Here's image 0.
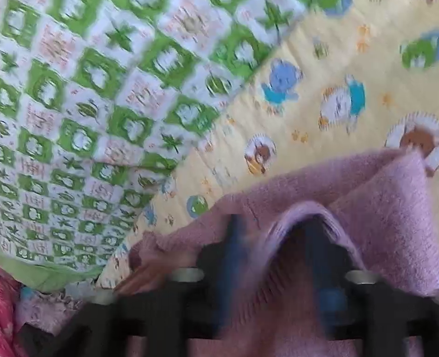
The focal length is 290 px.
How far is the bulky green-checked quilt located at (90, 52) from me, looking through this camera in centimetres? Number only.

19.8

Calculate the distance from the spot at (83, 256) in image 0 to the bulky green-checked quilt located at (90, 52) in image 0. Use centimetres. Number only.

43.2

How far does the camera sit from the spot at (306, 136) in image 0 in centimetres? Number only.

17.0

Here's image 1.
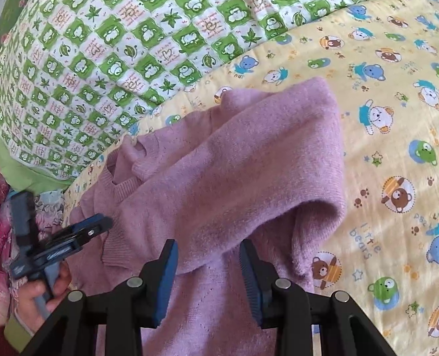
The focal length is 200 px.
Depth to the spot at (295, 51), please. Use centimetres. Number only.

21.1

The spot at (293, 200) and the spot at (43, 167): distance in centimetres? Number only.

62.2

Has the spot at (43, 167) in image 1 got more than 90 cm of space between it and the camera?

no

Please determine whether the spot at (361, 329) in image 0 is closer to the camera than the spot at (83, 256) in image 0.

yes

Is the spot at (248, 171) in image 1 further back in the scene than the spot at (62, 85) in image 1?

no

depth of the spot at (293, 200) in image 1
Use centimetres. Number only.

12.3

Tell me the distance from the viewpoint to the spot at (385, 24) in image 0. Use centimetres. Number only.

12.0

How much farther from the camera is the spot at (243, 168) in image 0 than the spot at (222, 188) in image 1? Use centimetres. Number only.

3.1

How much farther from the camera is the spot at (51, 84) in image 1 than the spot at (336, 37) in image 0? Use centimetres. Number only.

9.8

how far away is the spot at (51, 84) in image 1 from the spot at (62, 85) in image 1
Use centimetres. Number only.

2.8

